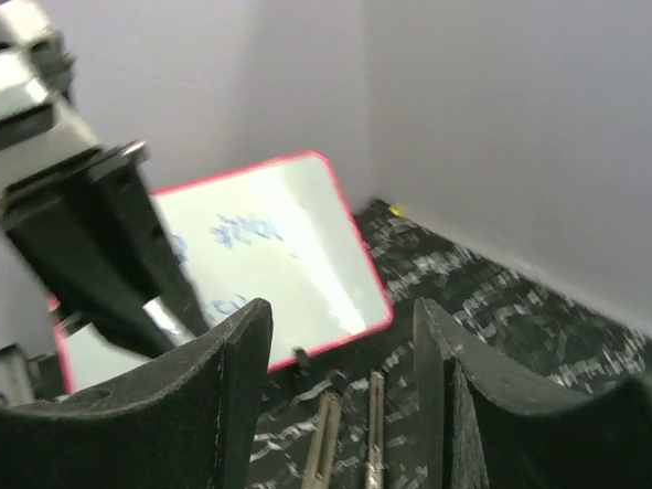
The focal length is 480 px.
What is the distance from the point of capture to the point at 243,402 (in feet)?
0.37

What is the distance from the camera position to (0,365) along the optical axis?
0.75 m

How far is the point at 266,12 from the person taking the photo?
80.8 centimetres

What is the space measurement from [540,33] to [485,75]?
112mm

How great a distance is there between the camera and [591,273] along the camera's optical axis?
718mm

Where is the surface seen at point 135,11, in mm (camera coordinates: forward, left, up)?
(703, 269, 330)

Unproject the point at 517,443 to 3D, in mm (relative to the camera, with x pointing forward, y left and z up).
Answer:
(49, -21, -21)

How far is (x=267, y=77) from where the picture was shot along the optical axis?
854 millimetres

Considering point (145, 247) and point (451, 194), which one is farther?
point (451, 194)

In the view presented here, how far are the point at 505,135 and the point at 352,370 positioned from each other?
1.463 feet

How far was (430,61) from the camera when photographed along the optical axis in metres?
0.83

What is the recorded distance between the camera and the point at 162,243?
26.0cm

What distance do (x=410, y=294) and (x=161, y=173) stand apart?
459mm

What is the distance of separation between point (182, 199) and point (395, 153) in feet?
1.55

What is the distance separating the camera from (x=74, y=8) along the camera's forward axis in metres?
0.66

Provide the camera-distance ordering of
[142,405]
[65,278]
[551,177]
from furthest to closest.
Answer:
[551,177] → [65,278] → [142,405]

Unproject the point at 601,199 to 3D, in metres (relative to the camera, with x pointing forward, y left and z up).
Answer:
(0.662, -0.400, 0.066)

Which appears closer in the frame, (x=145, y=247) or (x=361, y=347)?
(x=145, y=247)

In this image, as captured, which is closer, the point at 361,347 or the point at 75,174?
the point at 75,174

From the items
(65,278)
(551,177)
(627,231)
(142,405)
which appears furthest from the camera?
(551,177)

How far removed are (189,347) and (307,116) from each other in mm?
867

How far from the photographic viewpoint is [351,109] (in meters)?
0.98

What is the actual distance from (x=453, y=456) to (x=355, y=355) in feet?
2.02
